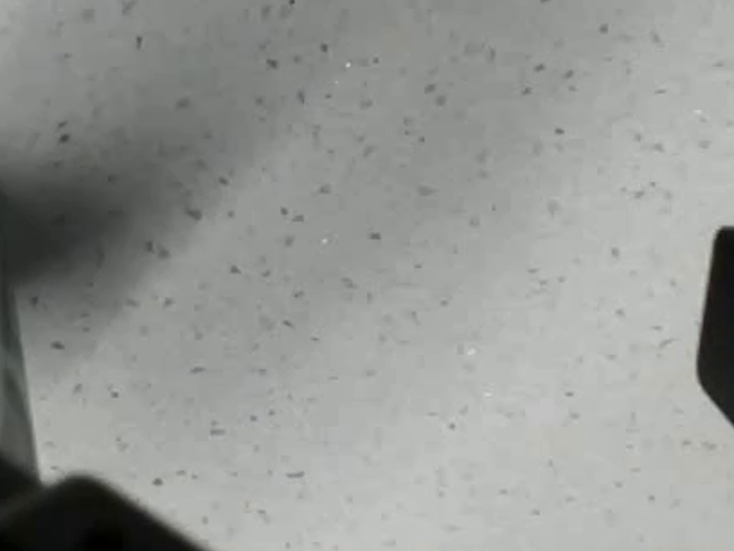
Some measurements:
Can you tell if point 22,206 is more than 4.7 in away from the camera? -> Yes.
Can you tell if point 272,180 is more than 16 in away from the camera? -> No.
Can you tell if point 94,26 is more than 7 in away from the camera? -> Yes.
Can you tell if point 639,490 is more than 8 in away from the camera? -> Yes.
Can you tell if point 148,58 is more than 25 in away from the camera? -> No.
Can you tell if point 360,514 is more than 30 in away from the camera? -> No.
